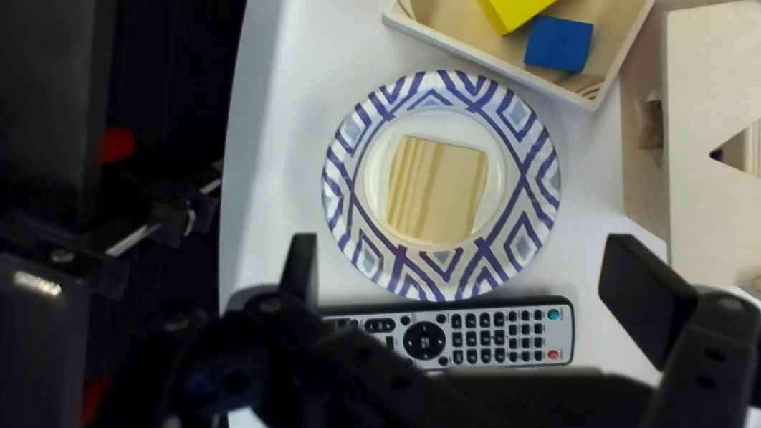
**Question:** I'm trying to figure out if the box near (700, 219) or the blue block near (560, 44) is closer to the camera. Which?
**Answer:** It looks like the box is nearer.

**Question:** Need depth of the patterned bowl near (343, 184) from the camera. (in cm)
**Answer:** Depth: 34.6 centimeters.

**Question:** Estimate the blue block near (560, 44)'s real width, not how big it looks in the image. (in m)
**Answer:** Approximately 0.037 meters.

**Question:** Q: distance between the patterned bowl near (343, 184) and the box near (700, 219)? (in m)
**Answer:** That's roughly 0.198 meters.

